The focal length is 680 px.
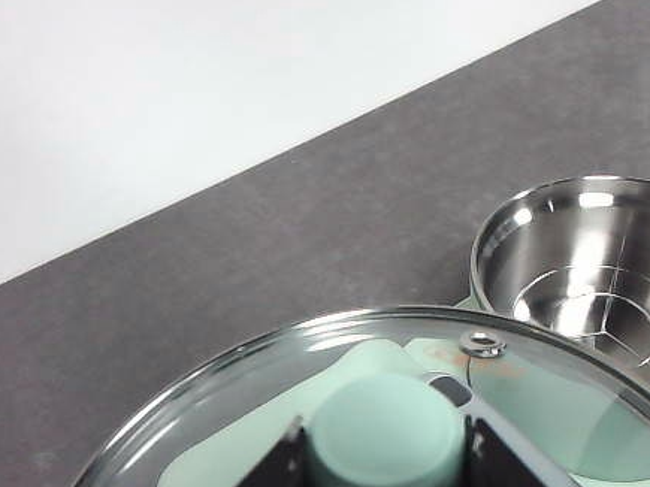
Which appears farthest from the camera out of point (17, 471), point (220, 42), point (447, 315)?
point (220, 42)

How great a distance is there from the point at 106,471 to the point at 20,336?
1.454 feet

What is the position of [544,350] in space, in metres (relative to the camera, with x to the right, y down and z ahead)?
(0.061, 0.030, 0.184)

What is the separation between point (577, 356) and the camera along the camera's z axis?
0.586 feet

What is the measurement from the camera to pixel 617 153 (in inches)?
25.43

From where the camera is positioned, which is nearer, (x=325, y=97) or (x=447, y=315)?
(x=447, y=315)

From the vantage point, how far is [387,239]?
1.951ft

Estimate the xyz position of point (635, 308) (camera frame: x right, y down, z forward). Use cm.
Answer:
(18.9, 3.9, 39.8)

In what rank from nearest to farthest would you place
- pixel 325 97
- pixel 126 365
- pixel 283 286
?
pixel 126 365, pixel 283 286, pixel 325 97

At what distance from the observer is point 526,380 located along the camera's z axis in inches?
7.25

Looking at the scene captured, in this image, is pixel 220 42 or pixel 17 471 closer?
pixel 17 471

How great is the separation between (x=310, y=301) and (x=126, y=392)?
0.154 m

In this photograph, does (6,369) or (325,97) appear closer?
(6,369)

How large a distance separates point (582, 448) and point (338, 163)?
41.6 cm

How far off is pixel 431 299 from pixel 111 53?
1.063ft

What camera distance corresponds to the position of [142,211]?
0.664 m

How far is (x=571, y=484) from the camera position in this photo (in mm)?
151

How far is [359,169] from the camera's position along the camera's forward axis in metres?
0.676

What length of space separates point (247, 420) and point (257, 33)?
20.23 inches

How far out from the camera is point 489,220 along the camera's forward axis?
1.236 ft

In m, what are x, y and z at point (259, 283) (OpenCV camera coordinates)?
(-0.055, 0.034, 0.576)

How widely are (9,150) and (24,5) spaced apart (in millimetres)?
113

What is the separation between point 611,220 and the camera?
15.78 inches
